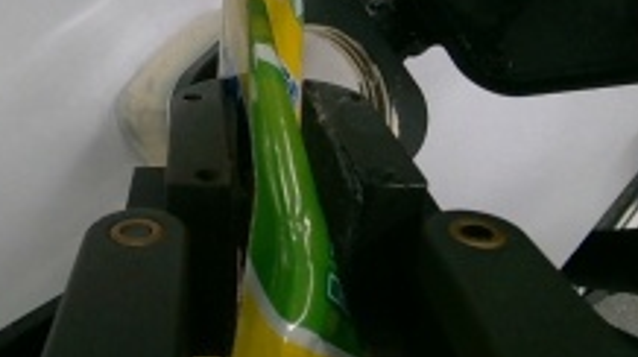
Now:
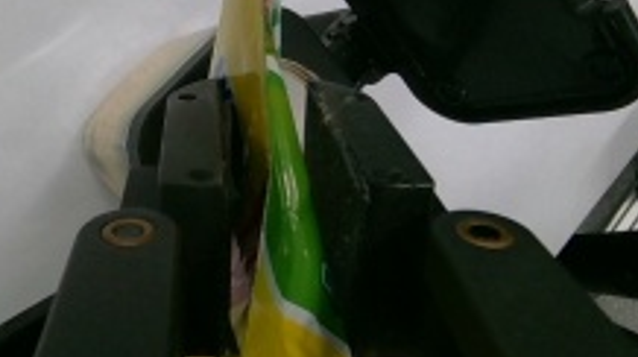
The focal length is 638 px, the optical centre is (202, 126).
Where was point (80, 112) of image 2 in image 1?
[113, 83]
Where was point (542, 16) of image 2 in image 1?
out of view
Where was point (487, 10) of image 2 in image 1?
out of view
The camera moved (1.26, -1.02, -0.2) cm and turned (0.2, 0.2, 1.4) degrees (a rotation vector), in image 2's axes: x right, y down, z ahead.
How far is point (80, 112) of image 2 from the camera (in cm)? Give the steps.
In image 1: (113, 83)
Lens distortion: small
Without the rotation = (113, 83) rotated by (-0.2, -0.2, -1.4) degrees = (110, 87)
Parallax in x = 110 − 80 = 30 px
Pixels from centre = 110 − 202 = -92 px
Depth = (focal length × move right − pixels from centre × move ahead) ÷ parallax = (638 × 1.26 − (-92) × (-0.2)) ÷ 30 = (803.88 − 18.4) ÷ 30 = 785.48 ÷ 30 = 26.2 cm
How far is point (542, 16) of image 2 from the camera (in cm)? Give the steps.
In image 1: out of view, so can't triangulate
Depth ≈ 16.0 cm
